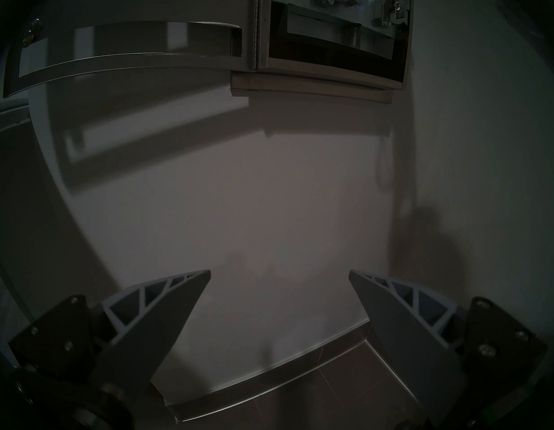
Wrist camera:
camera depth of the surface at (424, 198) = 637 millimeters
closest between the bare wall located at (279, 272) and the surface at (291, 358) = the bare wall located at (279, 272)
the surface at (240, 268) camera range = 461 millimeters
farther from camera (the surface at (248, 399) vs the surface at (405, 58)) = the surface at (248, 399)
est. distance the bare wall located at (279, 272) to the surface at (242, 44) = 445 millimeters
